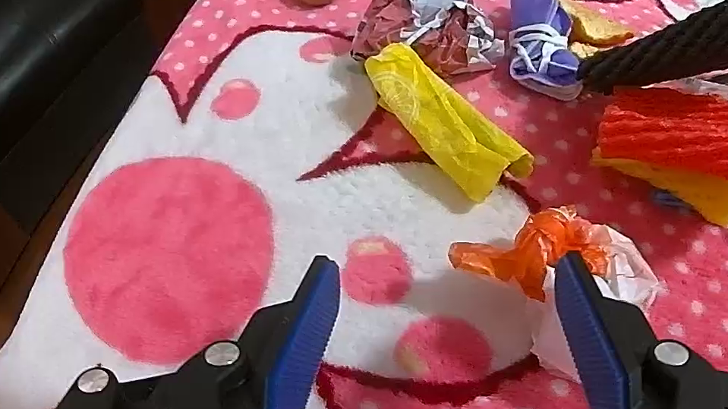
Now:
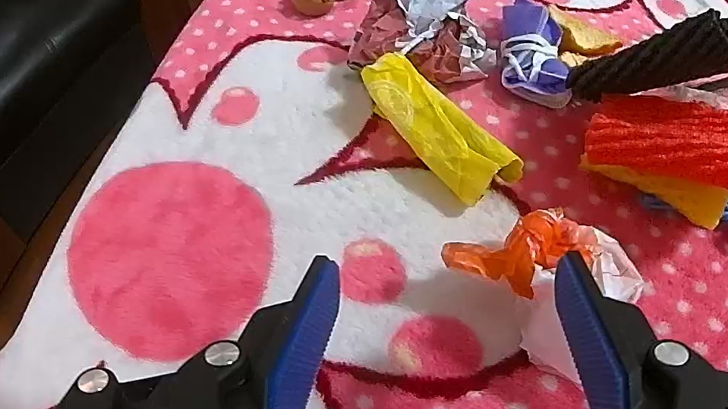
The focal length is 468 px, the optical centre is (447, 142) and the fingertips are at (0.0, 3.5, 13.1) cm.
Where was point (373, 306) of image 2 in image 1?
[379, 307]
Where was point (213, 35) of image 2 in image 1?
[213, 26]
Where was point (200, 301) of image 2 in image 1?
[201, 301]
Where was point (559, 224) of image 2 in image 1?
[571, 223]
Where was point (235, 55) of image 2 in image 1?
[236, 46]
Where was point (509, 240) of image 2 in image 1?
[519, 240]
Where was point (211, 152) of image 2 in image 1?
[212, 146]
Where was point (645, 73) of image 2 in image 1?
[659, 64]
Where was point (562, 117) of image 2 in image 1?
[572, 109]
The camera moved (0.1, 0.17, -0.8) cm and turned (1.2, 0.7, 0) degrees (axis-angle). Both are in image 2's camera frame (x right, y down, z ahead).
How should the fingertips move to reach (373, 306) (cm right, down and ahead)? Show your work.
Same point in image 1: (379, 307)
Lens distortion: small
Corrected for the turn = (379, 307) rotated by (-1.2, -0.7, 0) degrees = (373, 318)
Disparity in y = 318 − 306 = 12 px
Pixels from centre = 318 − 142 = 176 px
Depth = (focal length × move down − pixels from centre × move ahead) / disparity = (468 × 0.17 − 176 × (-0.8)) / 12 = (79.56 − (-140.8)) / 12 = 220.36 / 12 = 18.4 cm
Right of the camera ≈ -3.1 cm
Down from the camera ≈ 6.8 cm
From the fingertips = (right, down, depth) − fingertips = (-3.1, 6.8, 18.4) − (0.0, 3.5, 13.1) = (-3.1, 3.3, 5.3) cm
Would closing now pinch that exact spot? no
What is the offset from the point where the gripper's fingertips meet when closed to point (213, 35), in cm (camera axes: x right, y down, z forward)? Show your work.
Same point in image 1: (213, 26)
Lens distortion: too large to triangulate
Depth by eye ≈ 29.5 cm
Right of the camera ≈ -16.5 cm
Down from the camera ≈ -7.6 cm
From the fingertips = (right, down, depth) − fingertips = (-16.5, -7.6, 29.5) − (0.0, 3.5, 13.1) = (-16.5, -11.1, 16.4) cm
Would closing now pinch that exact spot? no
